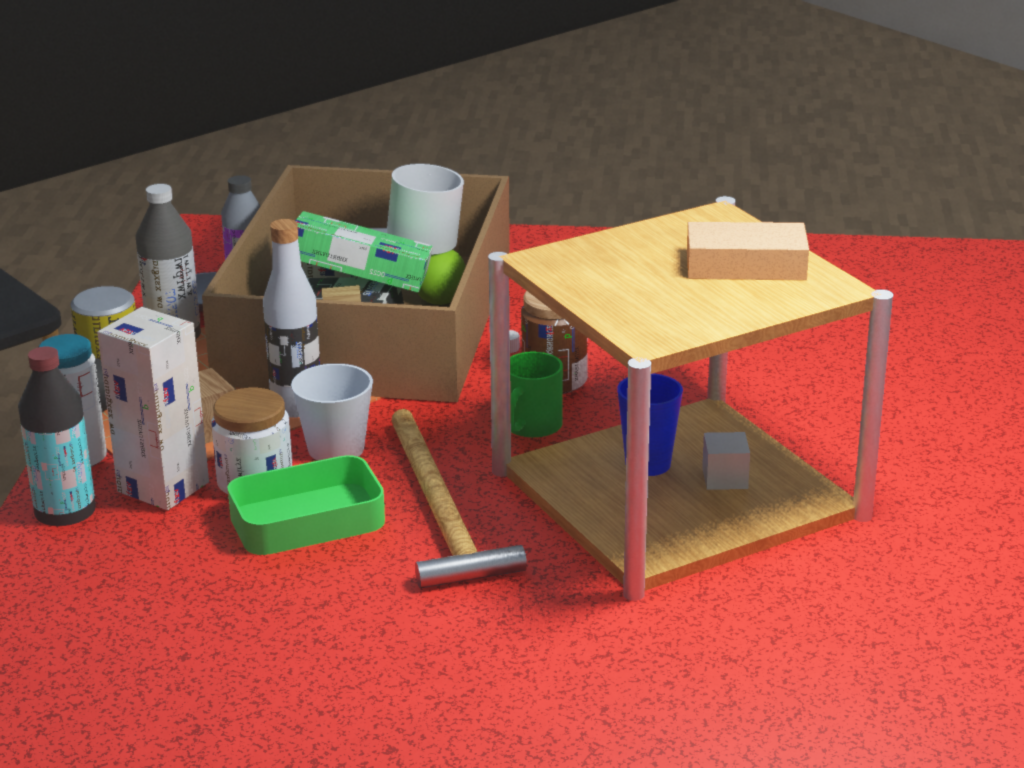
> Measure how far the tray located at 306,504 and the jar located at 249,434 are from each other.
~10 cm
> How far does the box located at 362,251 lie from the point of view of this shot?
~236 cm
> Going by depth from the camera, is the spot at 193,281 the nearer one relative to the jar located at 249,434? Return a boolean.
false
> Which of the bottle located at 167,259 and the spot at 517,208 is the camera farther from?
the spot at 517,208
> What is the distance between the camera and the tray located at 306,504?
~210 cm
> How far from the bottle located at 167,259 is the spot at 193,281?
~5 cm
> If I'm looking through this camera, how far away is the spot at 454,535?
~200 cm
